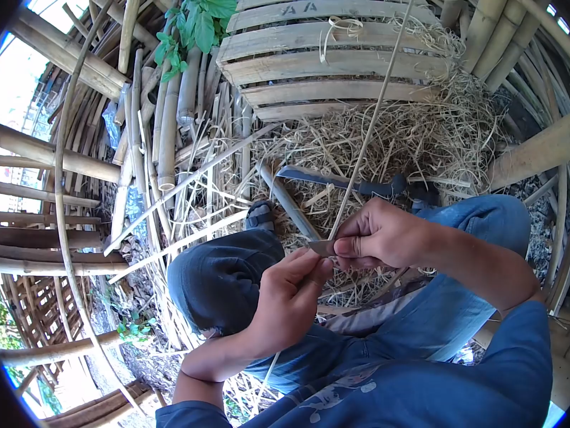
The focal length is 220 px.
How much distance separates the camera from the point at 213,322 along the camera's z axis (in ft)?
0.90

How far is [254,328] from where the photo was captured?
20.2cm

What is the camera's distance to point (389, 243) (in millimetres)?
183

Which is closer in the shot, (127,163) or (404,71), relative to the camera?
(404,71)

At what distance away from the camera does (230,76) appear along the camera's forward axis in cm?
48.3

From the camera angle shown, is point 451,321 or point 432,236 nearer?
point 432,236

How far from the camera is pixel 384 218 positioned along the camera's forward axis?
19.8 centimetres

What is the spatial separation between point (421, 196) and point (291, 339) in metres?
0.60

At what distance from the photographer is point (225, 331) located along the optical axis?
28.4 centimetres

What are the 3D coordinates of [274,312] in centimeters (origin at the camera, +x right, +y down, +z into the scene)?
(-1.2, 9.4, 19.5)

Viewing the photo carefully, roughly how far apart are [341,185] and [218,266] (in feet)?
1.44

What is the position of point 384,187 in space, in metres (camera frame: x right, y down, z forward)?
(0.278, -0.074, 0.562)

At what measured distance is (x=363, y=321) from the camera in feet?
1.50

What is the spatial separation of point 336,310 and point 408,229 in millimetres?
440

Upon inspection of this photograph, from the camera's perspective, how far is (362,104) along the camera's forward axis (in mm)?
596

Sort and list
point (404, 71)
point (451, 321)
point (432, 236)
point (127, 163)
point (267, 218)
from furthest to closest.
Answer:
point (127, 163) → point (267, 218) → point (404, 71) → point (451, 321) → point (432, 236)

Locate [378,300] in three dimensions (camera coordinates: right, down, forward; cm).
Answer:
(22.8, 21.7, 47.5)

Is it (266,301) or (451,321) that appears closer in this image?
(266,301)

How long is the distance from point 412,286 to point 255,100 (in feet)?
2.28

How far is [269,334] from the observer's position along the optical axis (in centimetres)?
19.0

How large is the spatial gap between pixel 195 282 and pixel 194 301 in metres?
0.03

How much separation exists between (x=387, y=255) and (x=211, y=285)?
226mm

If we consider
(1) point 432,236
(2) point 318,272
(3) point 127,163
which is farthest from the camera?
(3) point 127,163
